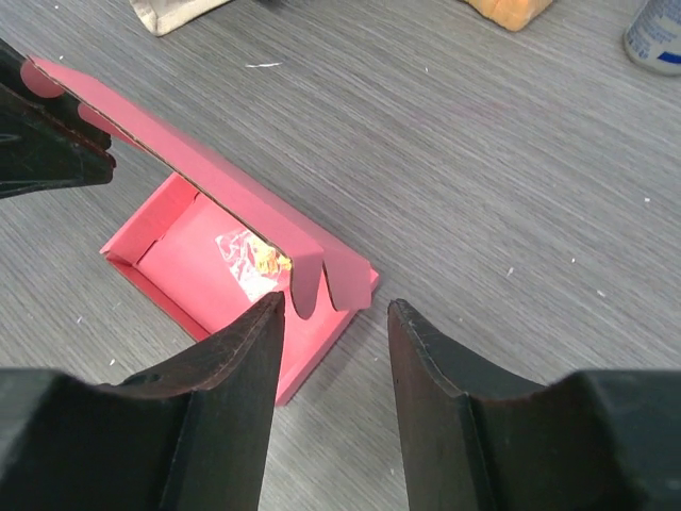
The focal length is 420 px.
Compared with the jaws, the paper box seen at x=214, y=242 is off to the left.
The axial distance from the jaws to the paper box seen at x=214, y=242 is 8.0 cm.
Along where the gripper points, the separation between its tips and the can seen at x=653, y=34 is 17.2 cm.
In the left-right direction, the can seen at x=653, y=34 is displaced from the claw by 18.4 cm right.
